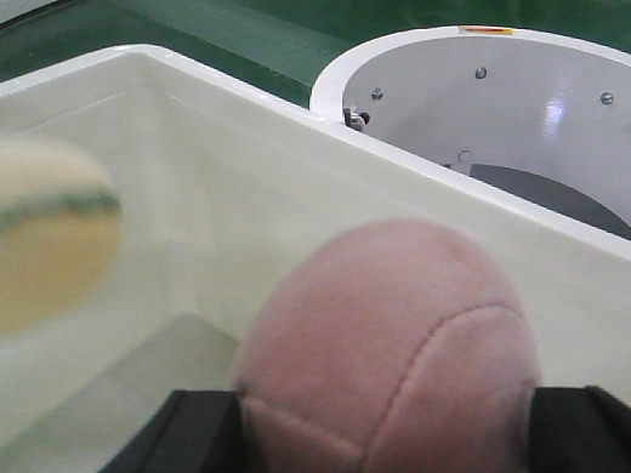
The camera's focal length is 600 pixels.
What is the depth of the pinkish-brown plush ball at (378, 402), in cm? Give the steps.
True size ≈ 5.1 cm
Opposite edges: (242, 398), (528, 407)
Size in pixels = √((528 − 242)² + (407 − 398)²) = 286 px
Distance from the camera = focal length × true size / size in pixels = 600 × 5.1 / 286 = 10.7 cm
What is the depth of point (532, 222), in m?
0.278
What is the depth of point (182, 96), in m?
0.367
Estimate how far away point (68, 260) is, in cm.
26.4
